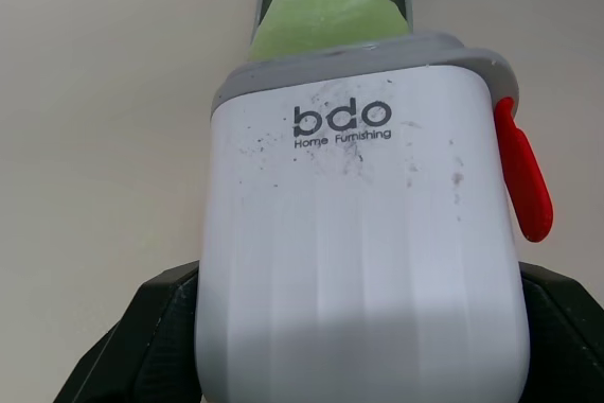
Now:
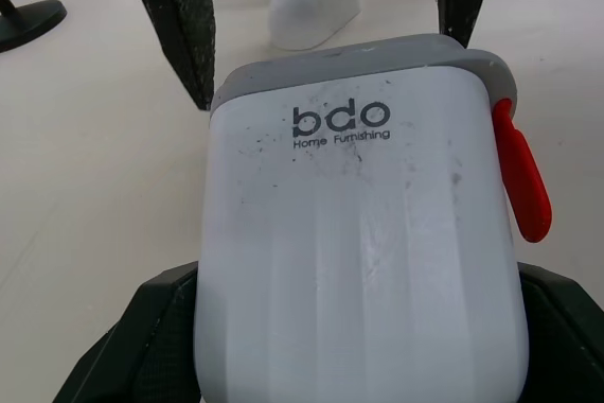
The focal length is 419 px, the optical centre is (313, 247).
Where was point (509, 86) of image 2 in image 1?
on the gripper
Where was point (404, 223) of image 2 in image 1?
moved
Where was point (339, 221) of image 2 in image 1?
moved
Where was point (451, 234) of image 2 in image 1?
moved
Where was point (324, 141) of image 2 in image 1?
moved
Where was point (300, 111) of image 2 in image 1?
moved
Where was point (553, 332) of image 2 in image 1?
on the gripper
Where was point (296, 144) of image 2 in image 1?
moved
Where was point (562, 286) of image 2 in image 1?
on the gripper
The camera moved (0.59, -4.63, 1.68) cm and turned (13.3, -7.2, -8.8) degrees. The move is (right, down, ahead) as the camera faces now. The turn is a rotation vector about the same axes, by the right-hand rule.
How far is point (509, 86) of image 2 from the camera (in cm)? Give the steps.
Same point in image 1: it moves with the camera, so can't triangulate
Depth by eye ≈ 9.3 cm
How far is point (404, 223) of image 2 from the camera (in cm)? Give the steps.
Same point in image 1: it moved, so can't triangulate
Depth by eye ≈ 7.2 cm
